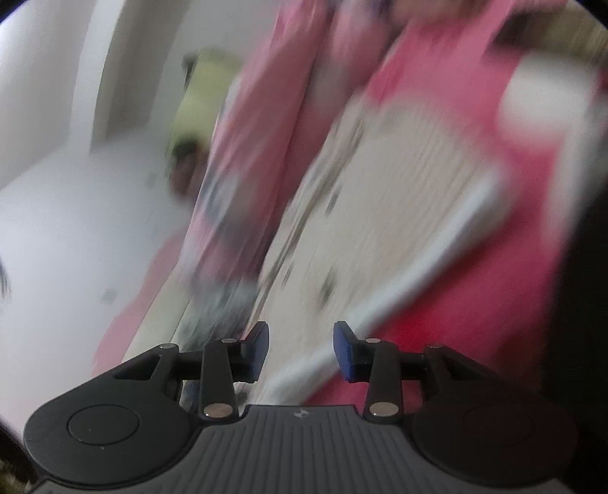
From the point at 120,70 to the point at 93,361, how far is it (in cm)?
253.9

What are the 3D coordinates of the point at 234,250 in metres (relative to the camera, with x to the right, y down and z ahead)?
(-0.198, -0.027, 0.817)

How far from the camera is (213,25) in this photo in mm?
1875

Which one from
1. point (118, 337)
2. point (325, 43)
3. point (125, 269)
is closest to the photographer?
point (325, 43)

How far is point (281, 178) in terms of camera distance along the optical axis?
0.73m

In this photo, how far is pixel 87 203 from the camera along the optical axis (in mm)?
1639

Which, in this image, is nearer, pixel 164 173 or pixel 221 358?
pixel 221 358

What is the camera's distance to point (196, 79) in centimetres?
192.4

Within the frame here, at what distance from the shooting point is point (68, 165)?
1747 mm

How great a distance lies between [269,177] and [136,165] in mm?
2079

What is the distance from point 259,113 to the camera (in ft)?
2.04

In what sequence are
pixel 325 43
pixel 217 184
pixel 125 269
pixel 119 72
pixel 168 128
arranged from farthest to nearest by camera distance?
1. pixel 168 128
2. pixel 119 72
3. pixel 125 269
4. pixel 217 184
5. pixel 325 43

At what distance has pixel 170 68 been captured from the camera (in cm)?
216.6

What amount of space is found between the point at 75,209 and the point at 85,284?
0.69 metres

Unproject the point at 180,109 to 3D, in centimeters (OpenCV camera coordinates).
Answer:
(-107.7, -133.1, 209.3)

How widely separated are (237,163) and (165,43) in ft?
8.49

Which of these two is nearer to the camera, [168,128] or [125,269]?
[125,269]

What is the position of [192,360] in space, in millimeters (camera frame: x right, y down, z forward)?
(-36, 33, 84)

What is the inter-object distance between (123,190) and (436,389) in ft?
7.90

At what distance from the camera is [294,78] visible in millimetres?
592

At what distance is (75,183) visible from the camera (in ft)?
5.52

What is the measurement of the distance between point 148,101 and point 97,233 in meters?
1.80

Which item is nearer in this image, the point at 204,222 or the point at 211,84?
the point at 204,222
